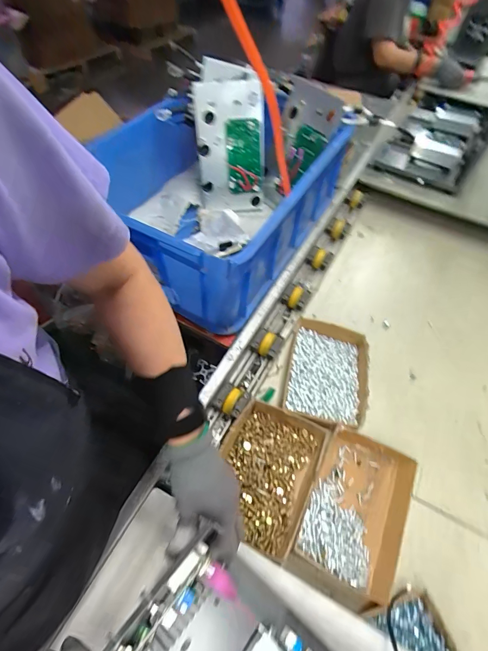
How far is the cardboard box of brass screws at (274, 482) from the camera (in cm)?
58.0
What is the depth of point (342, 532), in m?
0.531
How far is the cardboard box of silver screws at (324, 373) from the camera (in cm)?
70.3
